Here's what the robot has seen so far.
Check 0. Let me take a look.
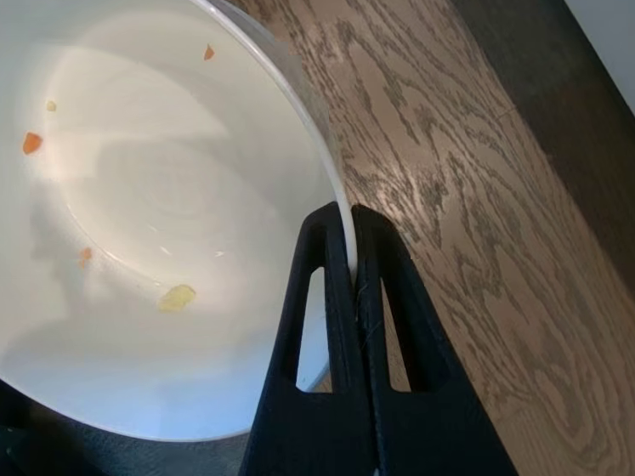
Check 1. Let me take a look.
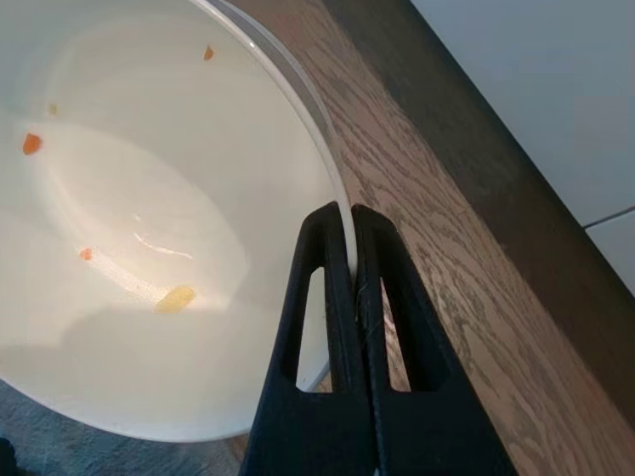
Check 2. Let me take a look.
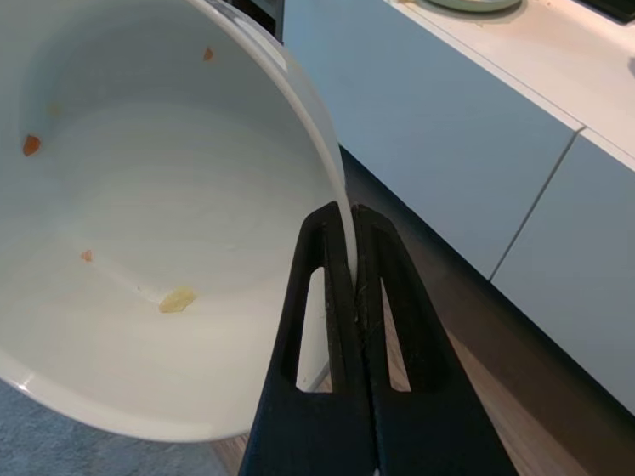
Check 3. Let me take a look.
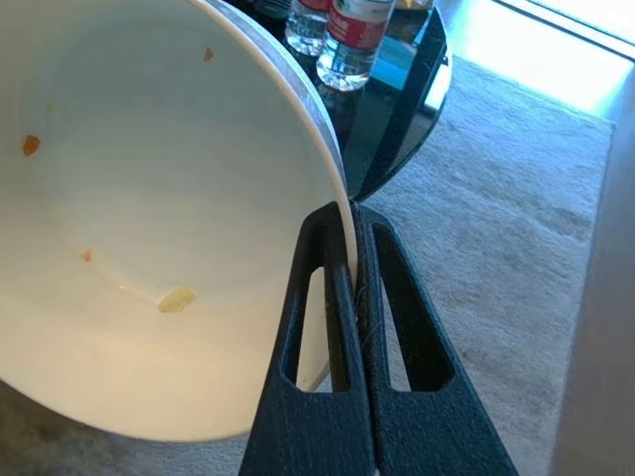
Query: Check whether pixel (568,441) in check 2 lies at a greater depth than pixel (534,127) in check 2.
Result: Yes.
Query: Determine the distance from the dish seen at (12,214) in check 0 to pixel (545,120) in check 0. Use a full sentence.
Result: Going straight from the dish seen at (12,214) in check 0 to pixel (545,120) in check 0 covers 58.1 centimetres.
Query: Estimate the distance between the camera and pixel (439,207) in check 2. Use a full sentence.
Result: Pixel (439,207) in check 2 has a depth from the camera of 88.1 centimetres.
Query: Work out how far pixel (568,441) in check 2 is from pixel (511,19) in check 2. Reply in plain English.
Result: Straight-line distance, pixel (568,441) in check 2 to pixel (511,19) in check 2: 62.9 centimetres.
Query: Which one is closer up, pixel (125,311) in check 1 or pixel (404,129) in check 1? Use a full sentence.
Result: Looking at pixel (125,311) in check 1 and pixel (404,129) in check 1, what sits nearer the lens is pixel (125,311) in check 1.
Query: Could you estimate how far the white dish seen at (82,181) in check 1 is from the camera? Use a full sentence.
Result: From the lens, the white dish seen at (82,181) in check 1 is about 18.5 centimetres away.
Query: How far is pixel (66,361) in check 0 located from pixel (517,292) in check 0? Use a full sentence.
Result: Pixel (517,292) in check 0 lies at a distance from pixel (66,361) in check 0 of about 54.7 centimetres.
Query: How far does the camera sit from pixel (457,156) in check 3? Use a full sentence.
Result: Looking through the camera, pixel (457,156) in check 3 is about 130.3 centimetres away.
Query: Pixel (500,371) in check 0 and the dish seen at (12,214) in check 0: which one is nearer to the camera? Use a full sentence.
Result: When pixel (500,371) in check 0 and the dish seen at (12,214) in check 0 are compared by distance to the camera, the closer is the dish seen at (12,214) in check 0.
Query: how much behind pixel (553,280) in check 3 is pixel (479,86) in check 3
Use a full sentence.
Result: Along the optical axis, pixel (479,86) in check 3 lies beyond pixel (553,280) in check 3 by 37.0 centimetres.
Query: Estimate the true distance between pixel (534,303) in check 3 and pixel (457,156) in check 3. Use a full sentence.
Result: The real-world distance between pixel (534,303) in check 3 and pixel (457,156) in check 3 is approximately 40.1 centimetres.
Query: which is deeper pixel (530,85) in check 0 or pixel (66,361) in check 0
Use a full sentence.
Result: Of pixel (530,85) in check 0 and pixel (66,361) in check 0, the one sitting further away is pixel (530,85) in check 0.
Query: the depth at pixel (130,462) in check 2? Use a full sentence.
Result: Pixel (130,462) in check 2 appears at a camera distance of 73.0 centimetres.
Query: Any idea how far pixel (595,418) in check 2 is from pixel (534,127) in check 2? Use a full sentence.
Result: Pixel (595,418) in check 2 and pixel (534,127) in check 2 sit about 48.6 centimetres from each other.
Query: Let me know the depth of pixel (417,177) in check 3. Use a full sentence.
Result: Along the camera's viewing axis, pixel (417,177) in check 3 is 122.9 centimetres out.
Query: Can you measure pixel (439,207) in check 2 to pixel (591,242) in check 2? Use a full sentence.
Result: A straight line from pixel (439,207) in check 2 to pixel (591,242) in check 2 would be 25.3 centimetres long.
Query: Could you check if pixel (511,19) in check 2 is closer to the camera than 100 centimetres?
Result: Yes.
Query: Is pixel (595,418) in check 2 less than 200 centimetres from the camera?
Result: Yes.
